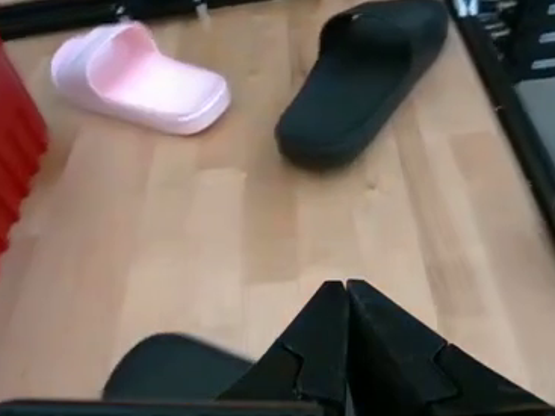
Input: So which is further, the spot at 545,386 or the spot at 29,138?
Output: spot at 29,138
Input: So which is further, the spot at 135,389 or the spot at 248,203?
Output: spot at 248,203
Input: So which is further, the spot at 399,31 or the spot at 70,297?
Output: spot at 399,31
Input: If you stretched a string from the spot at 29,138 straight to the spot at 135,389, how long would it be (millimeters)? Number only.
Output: 319
